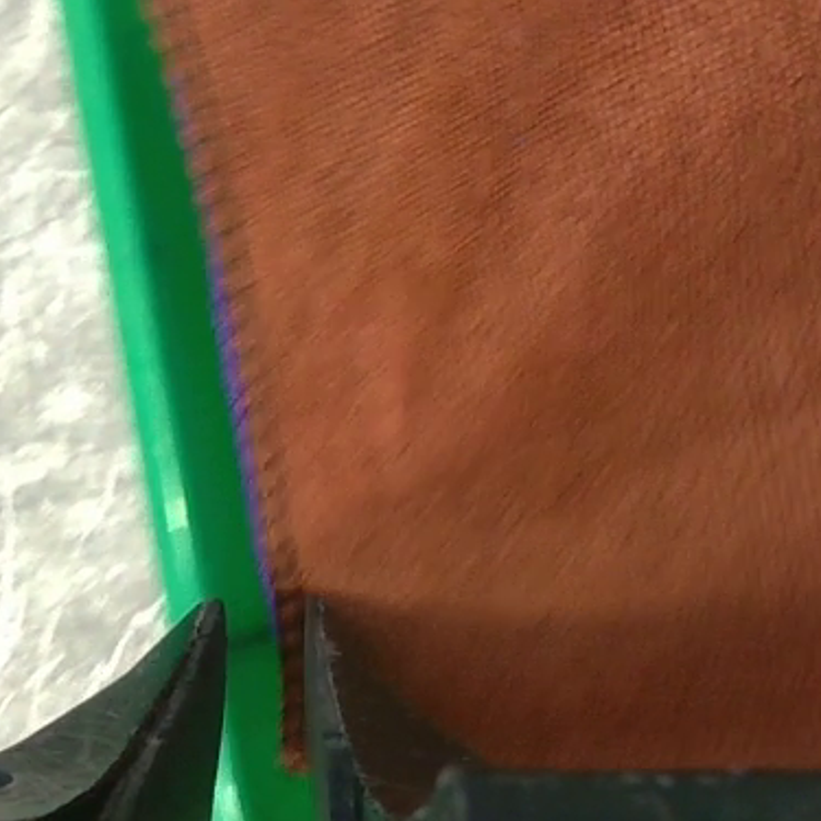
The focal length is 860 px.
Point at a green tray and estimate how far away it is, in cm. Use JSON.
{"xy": [263, 808], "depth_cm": 15.2}
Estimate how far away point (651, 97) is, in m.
0.133
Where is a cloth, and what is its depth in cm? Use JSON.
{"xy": [598, 287], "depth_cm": 13.5}
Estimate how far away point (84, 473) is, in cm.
25.6
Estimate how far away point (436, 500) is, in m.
0.141
